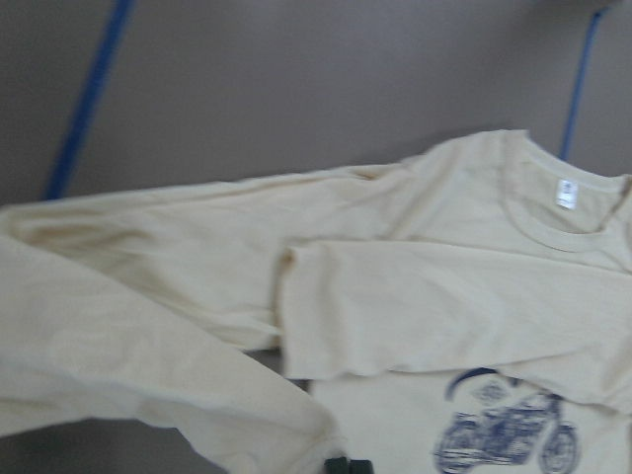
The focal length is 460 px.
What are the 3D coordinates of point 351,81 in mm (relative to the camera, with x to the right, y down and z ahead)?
(29, -133, 387)

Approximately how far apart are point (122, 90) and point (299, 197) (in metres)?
0.138

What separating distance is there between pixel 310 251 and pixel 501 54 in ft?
0.987

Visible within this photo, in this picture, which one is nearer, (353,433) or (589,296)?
(353,433)

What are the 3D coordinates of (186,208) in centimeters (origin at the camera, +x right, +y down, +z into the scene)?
(-8.4, -2.0, 29.6)

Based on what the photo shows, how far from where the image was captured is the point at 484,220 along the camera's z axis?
398 mm

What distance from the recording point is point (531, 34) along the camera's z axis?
0.476 m

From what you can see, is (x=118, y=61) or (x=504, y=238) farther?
(x=504, y=238)

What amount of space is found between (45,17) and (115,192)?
0.115 metres

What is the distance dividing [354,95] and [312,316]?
0.191 m

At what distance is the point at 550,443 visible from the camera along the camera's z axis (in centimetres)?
41.0

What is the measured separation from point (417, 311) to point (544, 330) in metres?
0.139

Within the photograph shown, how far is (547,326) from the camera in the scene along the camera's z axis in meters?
0.413

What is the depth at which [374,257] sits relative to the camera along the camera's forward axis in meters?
0.348

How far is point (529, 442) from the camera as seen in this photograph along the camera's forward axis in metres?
0.402

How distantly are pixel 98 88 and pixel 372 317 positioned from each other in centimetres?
24.5

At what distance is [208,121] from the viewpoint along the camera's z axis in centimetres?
33.4

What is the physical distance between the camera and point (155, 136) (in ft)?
1.038

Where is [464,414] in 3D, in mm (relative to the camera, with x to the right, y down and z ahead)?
(122, 144, 379)

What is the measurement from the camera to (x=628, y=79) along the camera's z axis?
21.54 inches

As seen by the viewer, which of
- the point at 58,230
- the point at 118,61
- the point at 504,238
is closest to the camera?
the point at 58,230

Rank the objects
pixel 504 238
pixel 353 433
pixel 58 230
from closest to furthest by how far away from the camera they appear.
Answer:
pixel 58 230, pixel 353 433, pixel 504 238

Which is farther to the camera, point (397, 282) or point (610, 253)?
point (610, 253)
